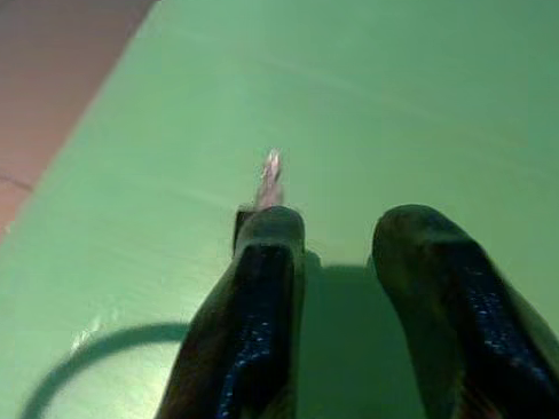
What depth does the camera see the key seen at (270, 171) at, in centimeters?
Looks like 15.0 centimeters.
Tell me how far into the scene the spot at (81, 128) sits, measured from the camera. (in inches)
Around 6.2 inches.
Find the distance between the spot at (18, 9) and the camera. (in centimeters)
About 88.8 centimeters from the camera.
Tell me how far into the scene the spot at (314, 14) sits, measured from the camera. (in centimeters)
Roughly 17.8 centimeters.
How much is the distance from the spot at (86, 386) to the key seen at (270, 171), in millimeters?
About 79 millimeters, straight-line.
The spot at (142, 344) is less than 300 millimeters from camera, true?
yes
